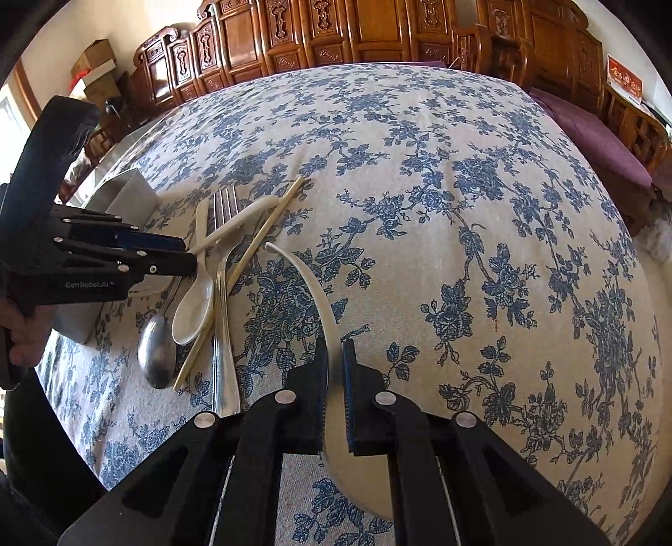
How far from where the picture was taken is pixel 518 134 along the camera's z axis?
0.735 feet

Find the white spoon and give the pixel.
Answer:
(311, 286)

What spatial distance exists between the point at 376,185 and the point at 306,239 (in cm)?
7.5

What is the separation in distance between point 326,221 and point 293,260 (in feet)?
0.137

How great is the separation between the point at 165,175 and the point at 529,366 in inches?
17.82

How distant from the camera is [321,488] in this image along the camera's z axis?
3.88 inches

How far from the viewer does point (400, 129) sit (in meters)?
0.243

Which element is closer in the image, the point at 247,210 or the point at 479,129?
the point at 247,210

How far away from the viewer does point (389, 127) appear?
9.77 inches

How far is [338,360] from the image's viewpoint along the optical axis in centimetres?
11.7

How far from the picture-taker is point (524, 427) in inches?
3.67

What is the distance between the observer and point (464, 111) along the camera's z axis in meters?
0.260

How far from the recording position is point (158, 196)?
269 millimetres

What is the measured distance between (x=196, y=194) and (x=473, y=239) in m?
0.269

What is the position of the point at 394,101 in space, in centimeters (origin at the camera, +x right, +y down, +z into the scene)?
(8.4, -25.6, 29.2)

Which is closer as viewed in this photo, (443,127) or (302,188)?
(302,188)

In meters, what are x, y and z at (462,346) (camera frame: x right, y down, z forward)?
(0.069, 0.034, 0.124)

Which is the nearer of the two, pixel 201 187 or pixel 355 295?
pixel 355 295
